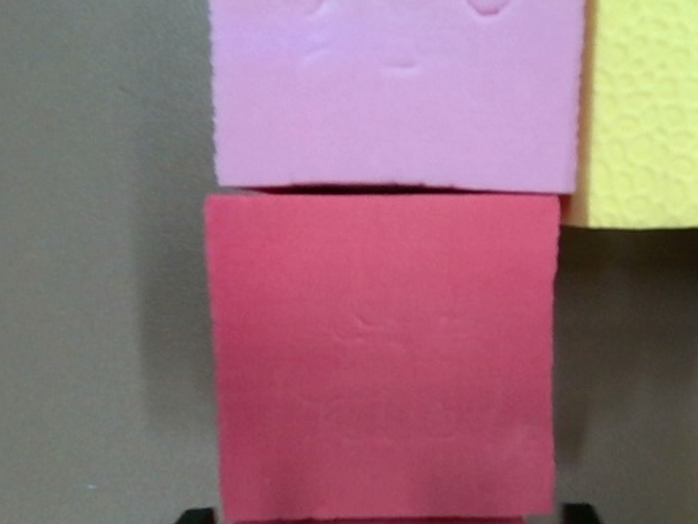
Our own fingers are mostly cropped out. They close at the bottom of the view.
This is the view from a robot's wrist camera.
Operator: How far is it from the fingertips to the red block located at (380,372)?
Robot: 7.2 centimeters
